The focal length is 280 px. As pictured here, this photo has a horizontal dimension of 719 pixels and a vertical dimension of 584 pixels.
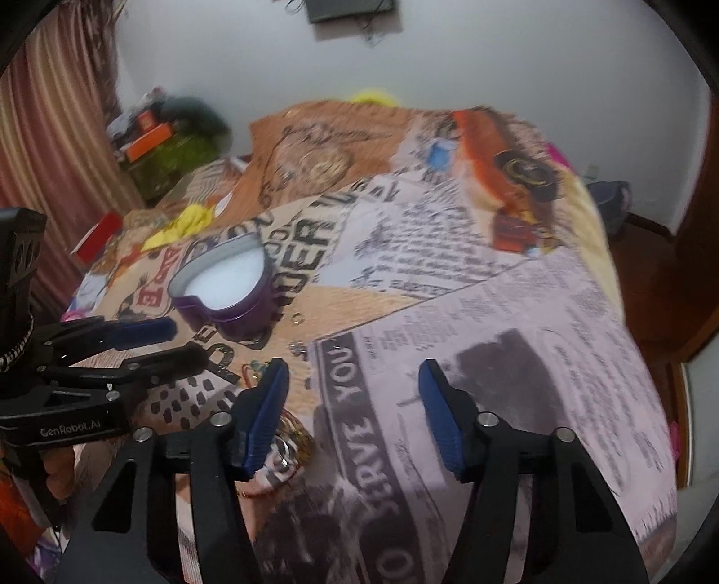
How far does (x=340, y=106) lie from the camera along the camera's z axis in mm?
619

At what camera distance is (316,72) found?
1045mm

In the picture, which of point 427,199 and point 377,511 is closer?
point 377,511

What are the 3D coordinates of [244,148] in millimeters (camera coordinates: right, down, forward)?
(-670, -943, 1488)

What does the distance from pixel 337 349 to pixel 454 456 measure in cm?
13.0

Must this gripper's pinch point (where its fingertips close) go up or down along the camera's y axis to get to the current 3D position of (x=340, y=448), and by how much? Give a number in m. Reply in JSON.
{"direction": "down", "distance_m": 0.047}

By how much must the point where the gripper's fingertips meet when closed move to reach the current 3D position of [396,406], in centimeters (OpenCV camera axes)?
(2.6, 2.7, 2.2)

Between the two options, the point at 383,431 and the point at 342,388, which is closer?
the point at 383,431

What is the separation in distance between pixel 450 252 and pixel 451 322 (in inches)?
2.95

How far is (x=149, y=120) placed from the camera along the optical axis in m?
0.960

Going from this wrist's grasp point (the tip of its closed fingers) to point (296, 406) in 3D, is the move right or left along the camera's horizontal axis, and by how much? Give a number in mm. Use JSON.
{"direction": "left", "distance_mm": 35}

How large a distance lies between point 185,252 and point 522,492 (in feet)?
1.291

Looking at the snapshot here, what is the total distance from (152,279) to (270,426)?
322 mm

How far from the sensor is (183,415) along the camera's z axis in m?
0.153

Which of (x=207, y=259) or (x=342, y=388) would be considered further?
(x=207, y=259)

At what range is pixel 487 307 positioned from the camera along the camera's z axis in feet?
0.627

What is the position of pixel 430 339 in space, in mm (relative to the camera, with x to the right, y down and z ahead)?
(54, 29, 181)

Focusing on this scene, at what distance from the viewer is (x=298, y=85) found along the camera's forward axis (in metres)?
1.116

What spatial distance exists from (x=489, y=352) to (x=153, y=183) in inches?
72.24

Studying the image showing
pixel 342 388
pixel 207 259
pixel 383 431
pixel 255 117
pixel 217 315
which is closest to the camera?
pixel 383 431

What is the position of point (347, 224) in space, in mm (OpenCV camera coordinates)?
(-3, -75, 280)

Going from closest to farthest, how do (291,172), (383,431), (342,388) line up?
1. (383,431)
2. (342,388)
3. (291,172)

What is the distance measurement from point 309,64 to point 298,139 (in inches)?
37.16

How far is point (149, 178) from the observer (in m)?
1.231

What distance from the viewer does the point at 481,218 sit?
258 millimetres

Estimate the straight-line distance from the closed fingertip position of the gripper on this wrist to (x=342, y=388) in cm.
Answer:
4.1

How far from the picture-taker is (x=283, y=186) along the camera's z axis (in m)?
0.526
